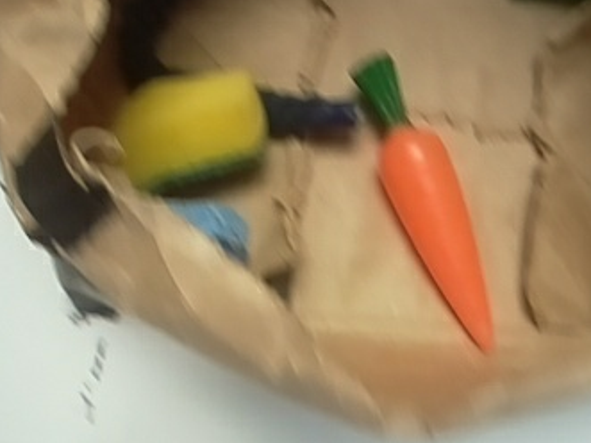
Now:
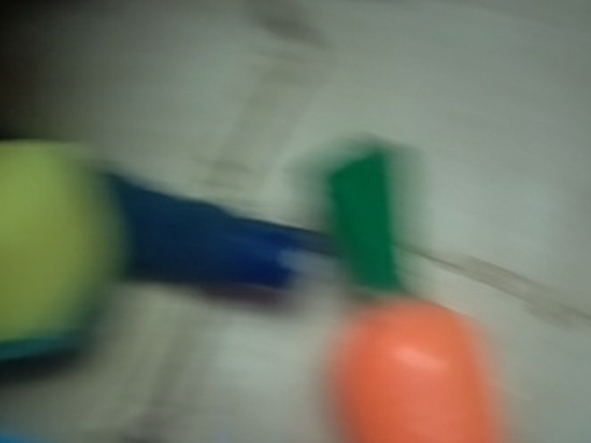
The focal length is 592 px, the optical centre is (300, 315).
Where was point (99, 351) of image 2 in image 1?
[260, 178]
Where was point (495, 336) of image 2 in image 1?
[452, 150]
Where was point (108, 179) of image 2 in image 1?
[260, 92]
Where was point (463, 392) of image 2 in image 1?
[434, 166]
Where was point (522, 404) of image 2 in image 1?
[469, 181]
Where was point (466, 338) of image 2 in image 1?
[433, 143]
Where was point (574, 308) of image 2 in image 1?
[490, 132]
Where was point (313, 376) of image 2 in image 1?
[364, 179]
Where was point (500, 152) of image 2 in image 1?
[445, 59]
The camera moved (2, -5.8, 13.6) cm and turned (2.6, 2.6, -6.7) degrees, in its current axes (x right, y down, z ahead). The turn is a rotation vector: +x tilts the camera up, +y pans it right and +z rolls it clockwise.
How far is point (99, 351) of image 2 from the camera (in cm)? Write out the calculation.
Match in image 1: (260, 178)
Lens distortion: small
Corrected for the turn = (260, 178) rotated by (-2.6, -2.6, 6.7) degrees = (248, 200)
Disparity in y = 200 - 351 = -151 px
Pixels from centre = 200 - 315 = -115 px
Depth = (focal length * move down - pixels from centre * move ahead) / disparity = (592 * (-5.8) - (-115) * 13.6) / (-151) = (-3433.6 - (-1564)) / (-151) = -1869.6 / (-151) = 12.4 cm
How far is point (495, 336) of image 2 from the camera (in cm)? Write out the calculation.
Match in image 1: (452, 150)
Lens distortion: small
Corrected for the turn = (452, 150) rotated by (-2.6, -2.6, 6.7) degrees = (438, 197)
Disparity in y = 197 - 336 = -139 px
Pixels from centre = 197 - 315 = -118 px
Depth = (focal length * move down - pixels from centre * move ahead) / disparity = (592 * (-5.8) - (-118) * 13.6) / (-139) = (-3433.6 - (-1604.8)) / (-139) = -1828.8 / (-139) = 13.2 cm
